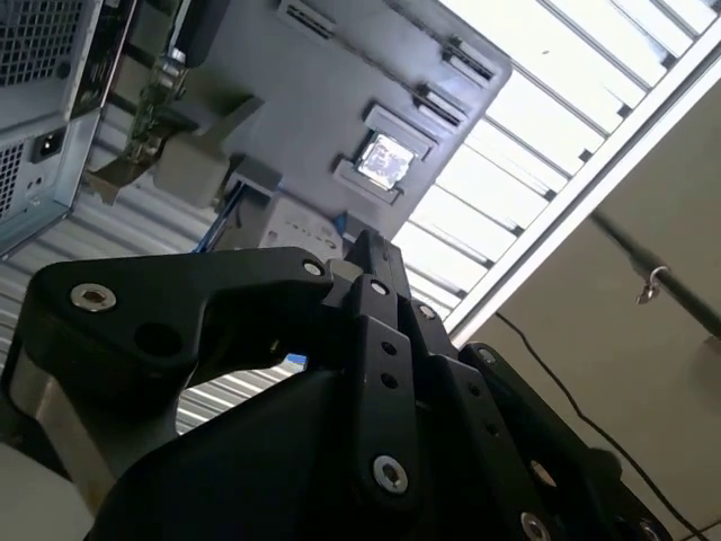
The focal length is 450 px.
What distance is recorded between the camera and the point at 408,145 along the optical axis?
1.095ft

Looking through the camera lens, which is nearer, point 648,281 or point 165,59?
point 165,59

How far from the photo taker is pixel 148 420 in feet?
0.228

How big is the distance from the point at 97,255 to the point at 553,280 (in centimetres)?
125.7

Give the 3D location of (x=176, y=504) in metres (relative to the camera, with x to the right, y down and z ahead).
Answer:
(-0.022, 0.028, 0.053)

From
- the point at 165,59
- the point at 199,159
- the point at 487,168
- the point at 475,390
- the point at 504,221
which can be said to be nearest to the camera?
the point at 475,390

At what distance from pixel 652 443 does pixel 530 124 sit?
6.311 ft

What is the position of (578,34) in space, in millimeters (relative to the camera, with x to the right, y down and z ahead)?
(153, -164, 308)

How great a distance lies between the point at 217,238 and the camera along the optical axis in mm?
271

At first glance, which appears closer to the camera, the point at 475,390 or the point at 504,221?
the point at 475,390

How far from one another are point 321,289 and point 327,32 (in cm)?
24.6

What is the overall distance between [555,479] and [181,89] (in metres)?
0.305

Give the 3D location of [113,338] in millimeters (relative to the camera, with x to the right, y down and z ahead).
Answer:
(-36, 10, 65)

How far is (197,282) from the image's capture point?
0.284 feet

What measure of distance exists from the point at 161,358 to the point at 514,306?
4.701 ft

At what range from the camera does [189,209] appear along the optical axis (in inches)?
15.01

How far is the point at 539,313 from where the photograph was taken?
4.656 ft

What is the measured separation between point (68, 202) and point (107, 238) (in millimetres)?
44

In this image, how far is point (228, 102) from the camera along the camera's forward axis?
0.327m

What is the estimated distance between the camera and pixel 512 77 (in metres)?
0.323

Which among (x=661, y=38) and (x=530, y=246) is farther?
(x=530, y=246)

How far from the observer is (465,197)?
1.228 feet

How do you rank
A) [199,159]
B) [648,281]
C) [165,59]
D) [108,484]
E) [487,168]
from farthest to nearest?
[648,281]
[487,168]
[165,59]
[199,159]
[108,484]
